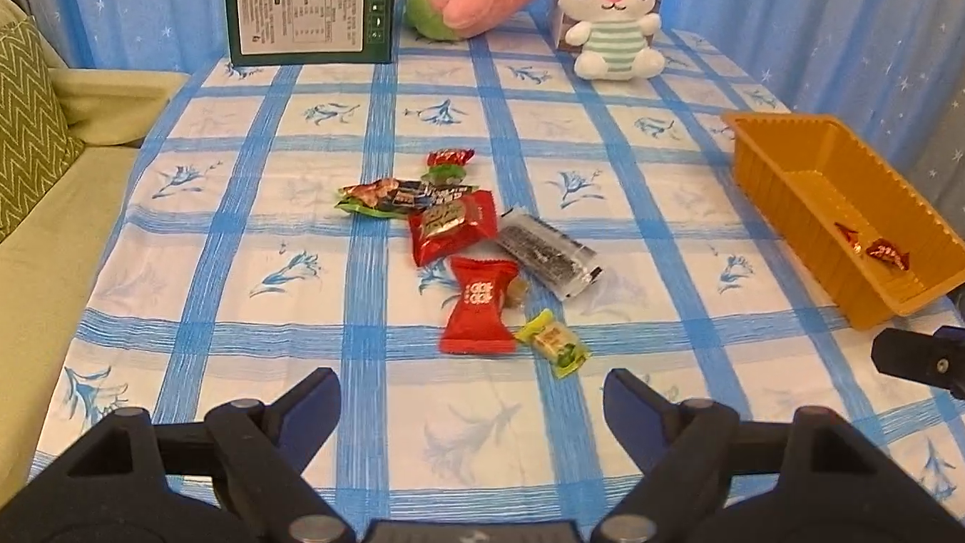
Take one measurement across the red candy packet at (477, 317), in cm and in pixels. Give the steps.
Real size: about 6.3 cm
Edges: (477, 353), (479, 259)
Size in the image = sqrt((479 - 477)^2 + (353 - 259)^2) = 94 px
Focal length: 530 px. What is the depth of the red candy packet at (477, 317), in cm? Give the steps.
Depth = focal length * real size / size in the image = 530 * 6.3 / 94 = 35.5 cm
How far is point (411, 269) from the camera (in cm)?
38.2
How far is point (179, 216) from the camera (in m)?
0.393
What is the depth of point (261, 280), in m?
0.357
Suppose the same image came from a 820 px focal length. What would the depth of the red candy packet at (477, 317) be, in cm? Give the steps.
Depth = focal length * real size / size in the image = 820 * 6.3 / 94 = 55.0 cm
